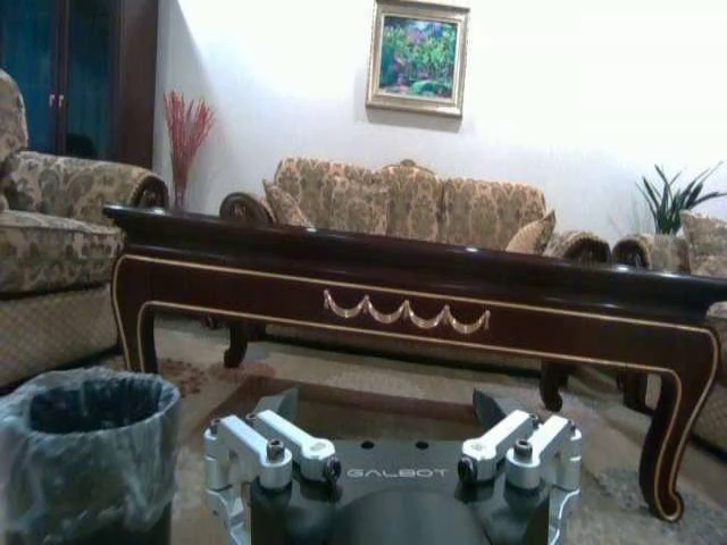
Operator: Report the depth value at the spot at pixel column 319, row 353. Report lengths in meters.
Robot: Roughly 2.116 m
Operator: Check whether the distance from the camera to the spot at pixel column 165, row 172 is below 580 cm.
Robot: Yes
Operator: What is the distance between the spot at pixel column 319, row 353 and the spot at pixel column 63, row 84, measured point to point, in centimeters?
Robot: Roughly 251.7 cm
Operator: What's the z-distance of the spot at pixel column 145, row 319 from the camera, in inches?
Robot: Roughly 41.2 in
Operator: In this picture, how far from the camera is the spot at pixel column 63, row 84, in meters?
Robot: Roughly 2.727 m
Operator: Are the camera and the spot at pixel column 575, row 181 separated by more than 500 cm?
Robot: No
